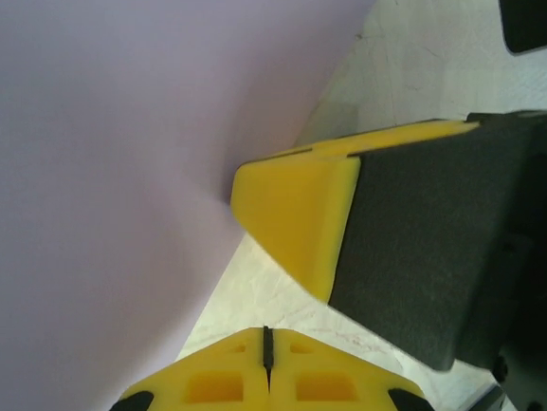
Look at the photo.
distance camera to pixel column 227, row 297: 4.9 in
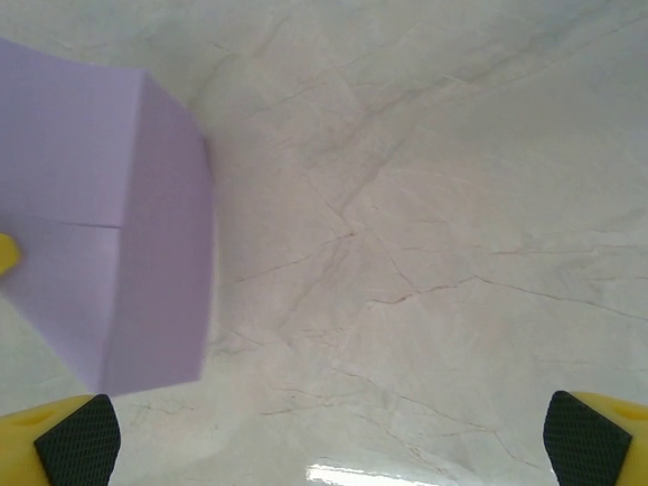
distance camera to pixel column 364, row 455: 10.9 in
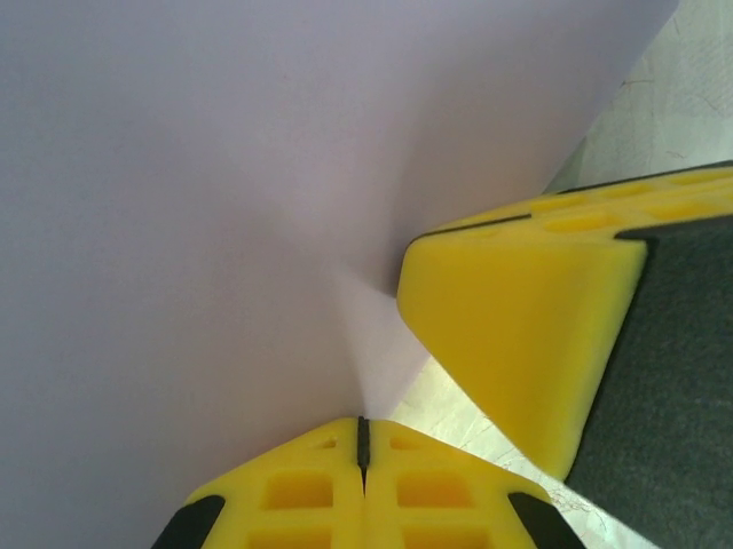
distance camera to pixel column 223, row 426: 3.0 in
